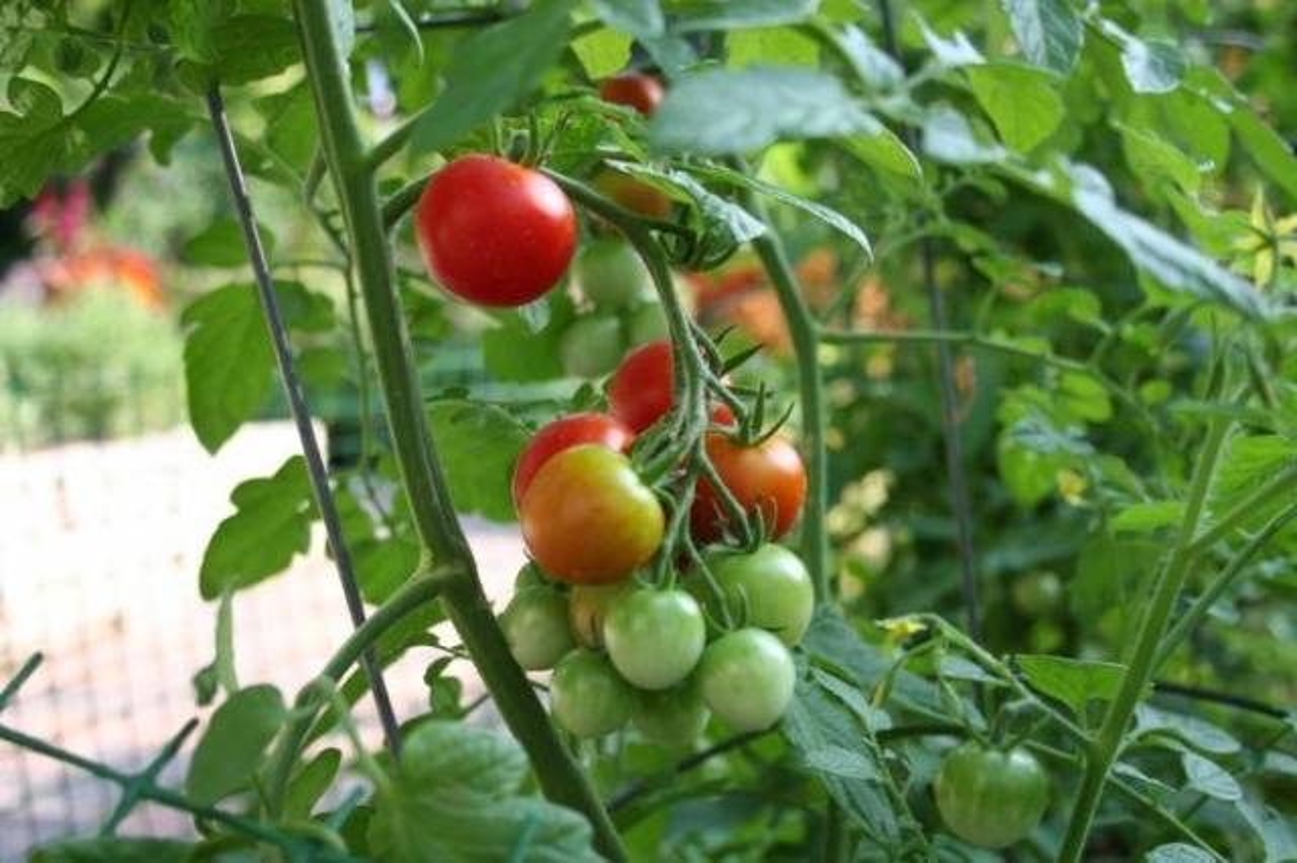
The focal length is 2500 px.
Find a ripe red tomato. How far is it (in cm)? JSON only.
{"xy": [495, 231], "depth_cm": 54.1}
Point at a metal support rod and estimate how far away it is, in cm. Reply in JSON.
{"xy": [298, 408], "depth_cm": 61.6}
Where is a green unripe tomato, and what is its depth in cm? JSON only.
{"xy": [992, 795], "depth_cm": 61.1}
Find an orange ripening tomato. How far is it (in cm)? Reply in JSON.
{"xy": [750, 485], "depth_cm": 55.6}
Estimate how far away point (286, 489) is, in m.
0.736
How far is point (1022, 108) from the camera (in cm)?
58.8
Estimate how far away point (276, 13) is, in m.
0.618
